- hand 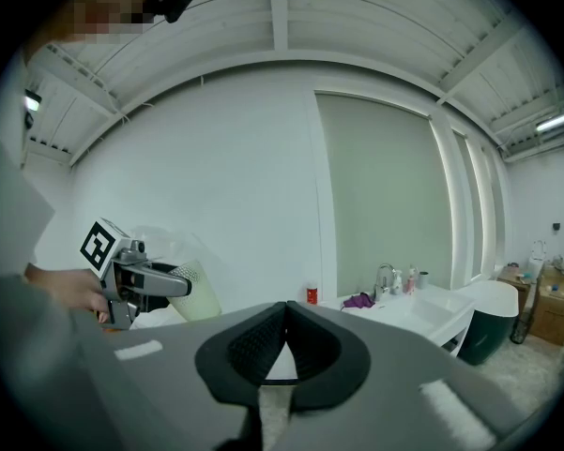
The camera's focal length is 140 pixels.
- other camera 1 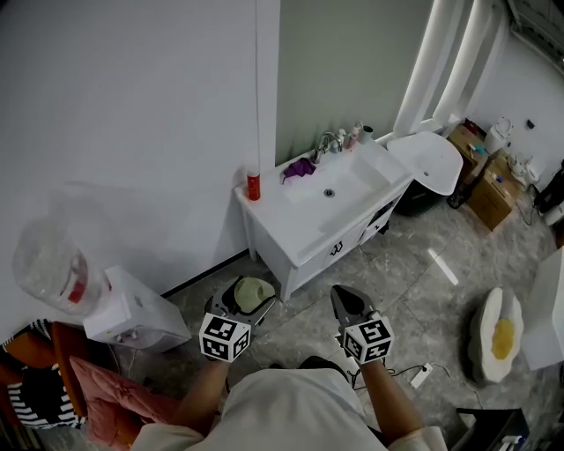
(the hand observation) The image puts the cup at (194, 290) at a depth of 180 millimeters.
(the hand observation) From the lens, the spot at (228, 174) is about 842 millimeters away.
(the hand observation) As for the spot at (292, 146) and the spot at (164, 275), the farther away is the spot at (292, 146).
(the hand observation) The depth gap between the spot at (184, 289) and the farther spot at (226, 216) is 676 millimeters.
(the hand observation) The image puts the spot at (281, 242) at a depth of 813 millimeters.
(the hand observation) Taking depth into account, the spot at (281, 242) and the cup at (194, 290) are 645 millimeters apart.
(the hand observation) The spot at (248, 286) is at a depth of 804 millimeters.
